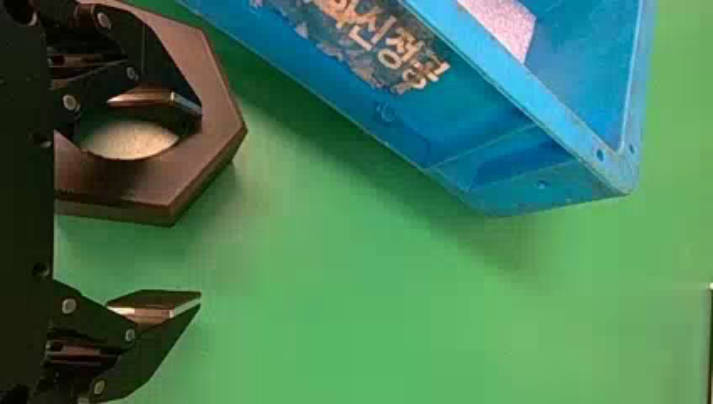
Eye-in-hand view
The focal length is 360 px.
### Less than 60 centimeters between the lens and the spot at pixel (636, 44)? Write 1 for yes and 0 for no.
1

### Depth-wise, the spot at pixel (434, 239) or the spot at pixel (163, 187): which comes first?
It's the spot at pixel (163, 187).

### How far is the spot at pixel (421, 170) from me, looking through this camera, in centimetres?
26.6 centimeters or so.

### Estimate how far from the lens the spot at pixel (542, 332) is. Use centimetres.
It's about 29.5 centimeters away.

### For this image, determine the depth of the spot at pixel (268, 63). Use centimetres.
22.6 centimeters, roughly.

